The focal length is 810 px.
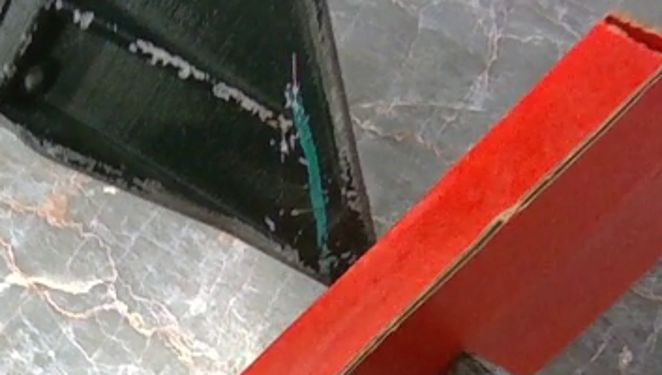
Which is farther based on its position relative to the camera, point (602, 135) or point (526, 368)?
point (526, 368)

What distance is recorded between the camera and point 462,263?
0.442ft

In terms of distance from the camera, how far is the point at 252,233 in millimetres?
157

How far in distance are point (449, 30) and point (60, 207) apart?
138 mm

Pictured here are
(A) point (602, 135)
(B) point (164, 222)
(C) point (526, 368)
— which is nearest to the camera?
(A) point (602, 135)

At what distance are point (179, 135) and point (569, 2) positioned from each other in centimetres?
15.1

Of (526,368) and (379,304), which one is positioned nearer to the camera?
(379,304)

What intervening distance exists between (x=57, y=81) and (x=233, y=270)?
11.8cm

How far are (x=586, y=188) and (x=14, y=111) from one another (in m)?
0.098

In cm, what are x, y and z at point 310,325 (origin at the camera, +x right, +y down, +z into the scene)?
(-0.4, 2.5, 14.8)

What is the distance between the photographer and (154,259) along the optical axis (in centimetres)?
25.5

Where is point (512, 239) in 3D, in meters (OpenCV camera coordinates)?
(0.030, 0.009, 0.141)

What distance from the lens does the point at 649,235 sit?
7.69 inches

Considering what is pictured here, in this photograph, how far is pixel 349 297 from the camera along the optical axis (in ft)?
0.488

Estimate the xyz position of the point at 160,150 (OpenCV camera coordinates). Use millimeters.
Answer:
(-32, -7, 148)

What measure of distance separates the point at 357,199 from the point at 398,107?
4.00 inches

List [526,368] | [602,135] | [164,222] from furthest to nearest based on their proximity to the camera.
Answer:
[164,222] → [526,368] → [602,135]

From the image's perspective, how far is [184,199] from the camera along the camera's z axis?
14.8cm

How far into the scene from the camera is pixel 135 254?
25.7cm

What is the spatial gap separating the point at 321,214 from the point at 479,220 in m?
0.029

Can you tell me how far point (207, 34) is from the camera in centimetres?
14.2

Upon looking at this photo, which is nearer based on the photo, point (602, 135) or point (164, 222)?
point (602, 135)

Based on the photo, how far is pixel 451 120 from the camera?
250 mm
